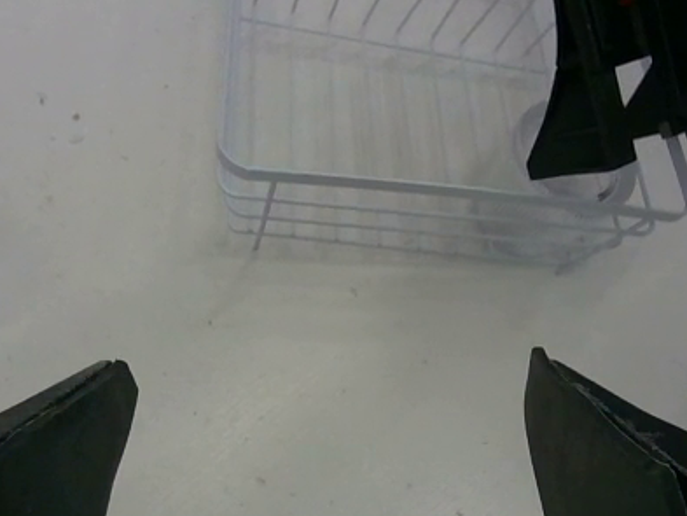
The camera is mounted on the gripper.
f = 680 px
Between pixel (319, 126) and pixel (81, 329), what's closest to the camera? Pixel (81, 329) is the nearer one.
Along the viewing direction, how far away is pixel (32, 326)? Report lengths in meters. The camera is 0.410 meters from pixel (32, 326).
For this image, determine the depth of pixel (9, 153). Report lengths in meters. 0.463 meters from the camera.
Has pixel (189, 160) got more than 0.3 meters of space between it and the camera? yes
